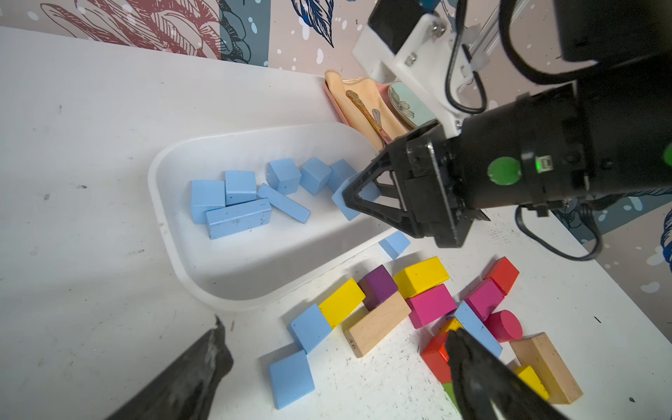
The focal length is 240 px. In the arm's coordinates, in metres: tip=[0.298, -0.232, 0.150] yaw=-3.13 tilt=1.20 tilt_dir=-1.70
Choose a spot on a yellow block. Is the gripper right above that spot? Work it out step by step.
Yellow block: at (339, 305)
Where the gripper would land: (279, 377)
Gap right in the picture ≈ 0.051 m
Gap up in the picture ≈ 0.057 m
Picture right, in the arm's axes = (cos(yaw), sin(yaw)) = (cos(-3.13), sin(-3.13)) = (-1.000, -0.012)
Picture up, in the arm's axes = (-sin(yaw), cos(yaw)) = (0.012, -1.000)
Move = gap right × picture right + gap up × picture up = 0.051 × (-1.000, -0.012) + 0.057 × (0.012, -1.000) = (-0.050, -0.058) m
Target = tip + move = (0.298, -0.232) + (-0.050, -0.058) = (0.248, -0.290) m
Length of the move = √((-0.050)² + (-0.058)²) = 0.077 m
Lined up (within 0.02 m)? 0.077 ≥ 0.02, so no
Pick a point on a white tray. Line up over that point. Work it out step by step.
White tray: at (239, 270)
Where the gripper would land: (279, 377)
Gap right in the picture ≈ -0.050 m
Gap up in the picture ≈ 0.081 m
Picture right, in the arm's axes = (cos(yaw), sin(yaw)) = (cos(-3.13), sin(-3.13)) = (-1.000, -0.012)
Picture up, in the arm's axes = (-sin(yaw), cos(yaw)) = (0.012, -1.000)
Move = gap right × picture right + gap up × picture up = -0.050 × (-1.000, -0.012) + 0.081 × (0.012, -1.000) = (0.051, -0.080) m
Target = tip + move = (0.298, -0.232) + (0.051, -0.080) = (0.349, -0.312) m
Length of the move = √(0.051² + (-0.080)²) = 0.095 m
Lined up to begin with (within 0.02 m)? 0.095 ≥ 0.02, so no
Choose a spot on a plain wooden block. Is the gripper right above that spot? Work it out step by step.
Plain wooden block: at (367, 333)
Where the gripper would land: (279, 377)
Gap right in the picture ≈ 0.078 m
Gap up in the picture ≈ 0.035 m
Picture right, in the arm's axes = (cos(yaw), sin(yaw)) = (cos(-3.13), sin(-3.13)) = (-1.000, -0.012)
Picture up, in the arm's axes = (-sin(yaw), cos(yaw)) = (0.012, -1.000)
Move = gap right × picture right + gap up × picture up = 0.078 × (-1.000, -0.012) + 0.035 × (0.012, -1.000) = (-0.078, -0.036) m
Target = tip + move = (0.298, -0.232) + (-0.078, -0.036) = (0.220, -0.268) m
Length of the move = √((-0.078)² + (-0.036)²) = 0.086 m
Lined up (within 0.02 m)? 0.086 ≥ 0.02, so no
